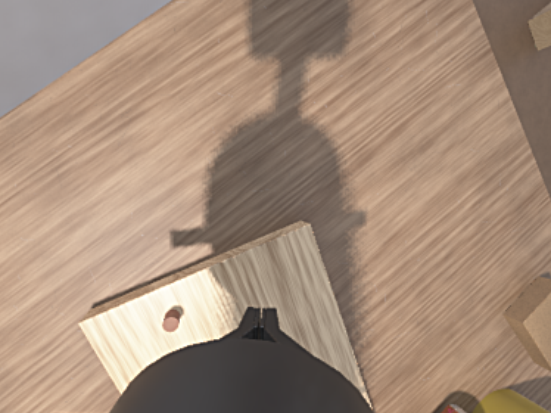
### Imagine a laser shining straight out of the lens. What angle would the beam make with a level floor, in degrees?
75°.

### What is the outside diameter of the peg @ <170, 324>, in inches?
0.4 inches.

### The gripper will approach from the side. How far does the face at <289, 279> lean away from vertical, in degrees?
90°.

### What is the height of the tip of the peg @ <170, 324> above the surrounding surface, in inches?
0.5 inches.

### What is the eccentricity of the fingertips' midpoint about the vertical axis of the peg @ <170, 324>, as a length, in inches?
2.0 inches.

